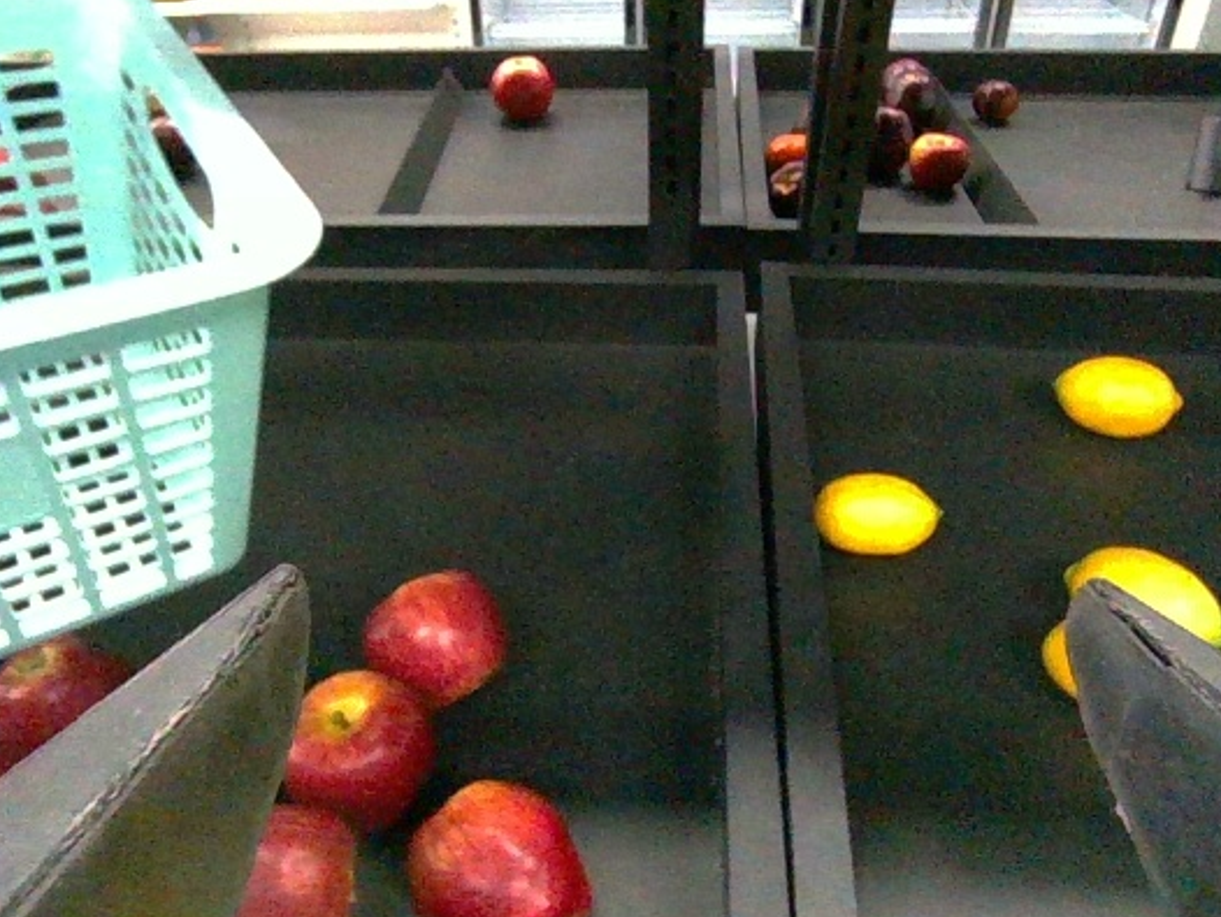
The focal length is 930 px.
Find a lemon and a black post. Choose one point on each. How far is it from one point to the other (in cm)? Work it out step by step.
Lemon: pixel (1117, 398), depth ≈ 75.1 cm
Black post: pixel (681, 80), depth ≈ 84.5 cm
Offset across the image ≈ 45.5 cm
Depth offset = 84.5 − 75.1 = 9.4 cm
Straight-line distance = √(offset across the image² + depth offset²) = √(45.5² + 9.4²) = 46.5 cm
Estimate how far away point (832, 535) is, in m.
0.662
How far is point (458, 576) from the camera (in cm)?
58.3
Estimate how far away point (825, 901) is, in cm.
40.1
